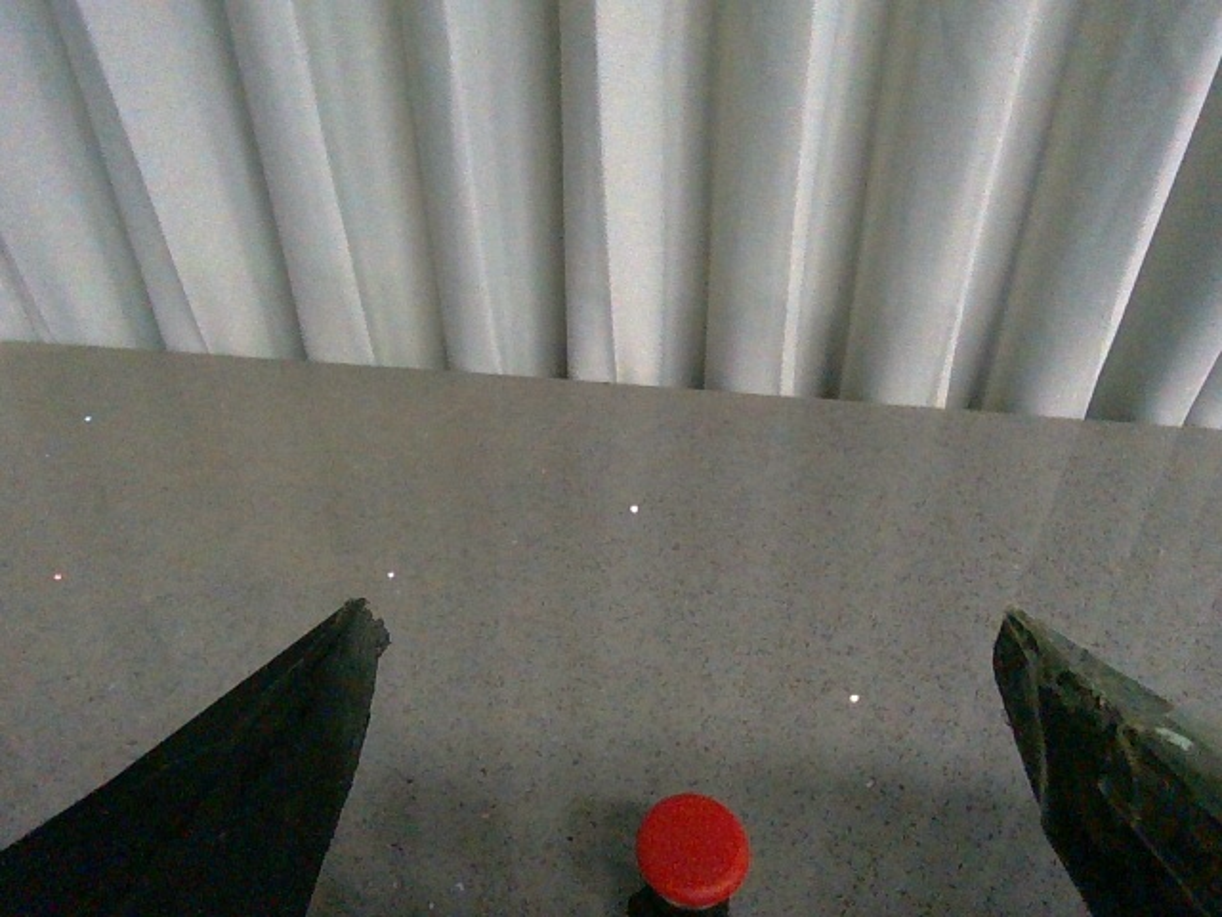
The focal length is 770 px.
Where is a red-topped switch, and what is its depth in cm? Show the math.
Location: (692, 845)
Opposite edges: (636, 852), (749, 852)
Apparent size = 749 − 636 = 113 px
True size ≈ 3.4 cm
Depth = focal length × true size / apparent size = 770 × 3.4 / 113 = 23.2 cm
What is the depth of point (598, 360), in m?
0.720
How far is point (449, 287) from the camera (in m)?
0.711
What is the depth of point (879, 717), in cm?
38.4
